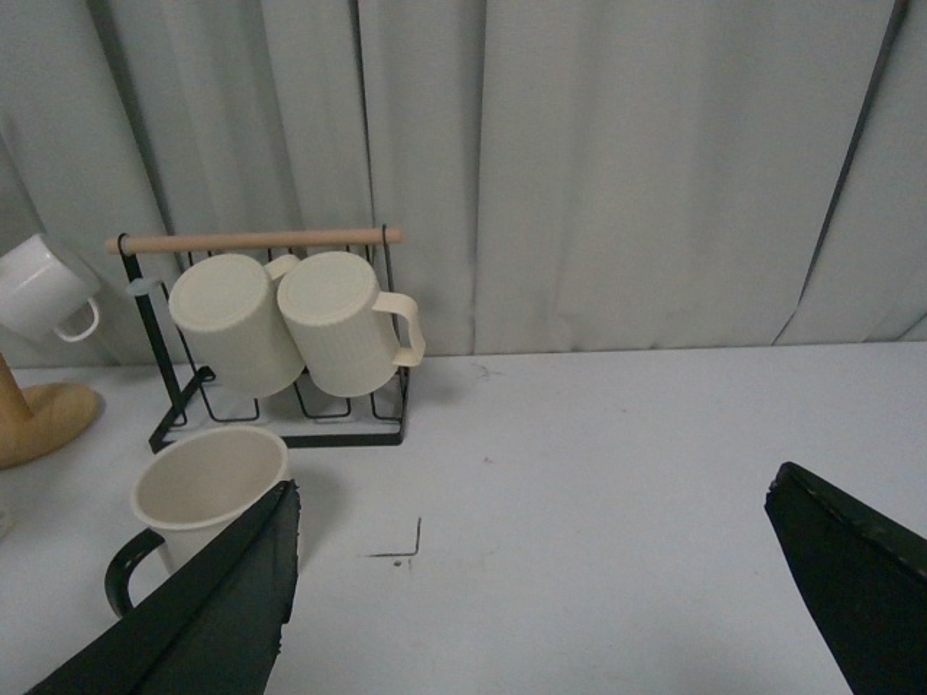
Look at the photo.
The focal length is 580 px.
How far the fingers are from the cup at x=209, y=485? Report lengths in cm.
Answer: Approximately 35.7 cm.
